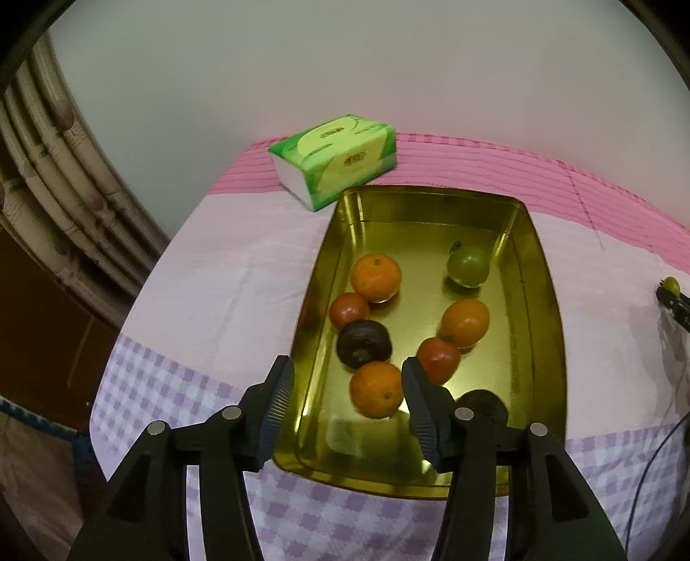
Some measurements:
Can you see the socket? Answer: No
Find out if the spot at (366, 372) is farther than 37cm from the camera Answer: No
i need the depth for the spot at (376, 367)
(Unit: centimeters) Answer: 16.1cm
Do you see a green tissue pack anywhere? Answer: Yes
